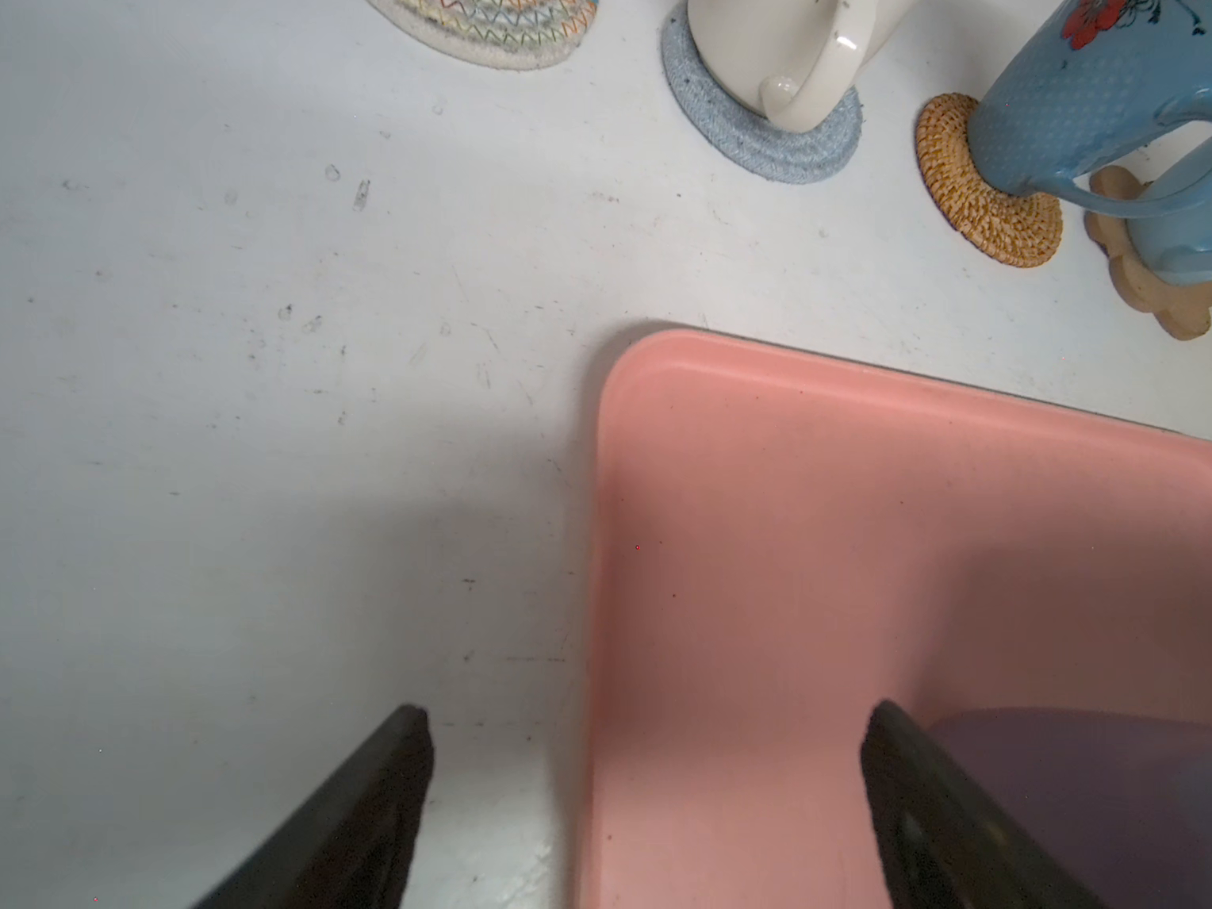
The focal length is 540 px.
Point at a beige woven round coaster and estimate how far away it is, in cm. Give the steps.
Location: (1014, 229)
Opposite edges: (921, 111), (1045, 261)
Size in pixels = √((1045 − 921)² + (261 − 111)²) = 195 px
Actual size ≈ 10.5 cm
Depth = focal length × actual size ÷ size in pixels = 540 × 10.5 ÷ 195 = 29.1 cm
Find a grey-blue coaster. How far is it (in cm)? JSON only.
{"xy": [786, 157], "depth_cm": 24.6}
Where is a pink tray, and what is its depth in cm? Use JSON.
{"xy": [861, 534], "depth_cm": 20.3}
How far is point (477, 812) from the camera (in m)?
0.138
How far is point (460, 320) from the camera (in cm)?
17.4
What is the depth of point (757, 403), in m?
0.204
